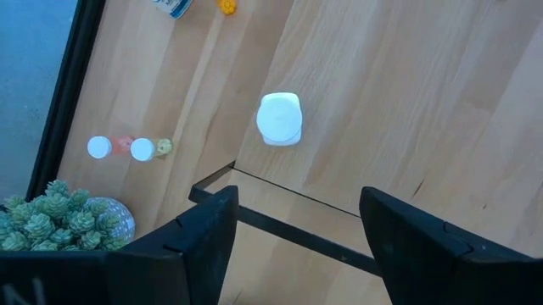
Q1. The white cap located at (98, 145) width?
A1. I'd put it at 2.9 cm.

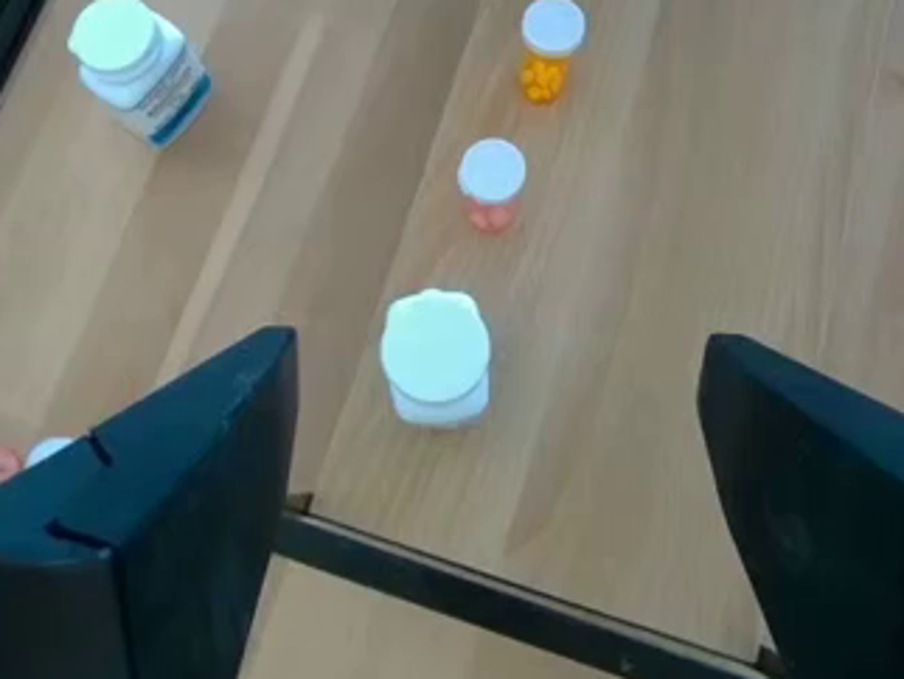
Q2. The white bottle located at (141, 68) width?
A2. I'd put it at 4.9 cm.

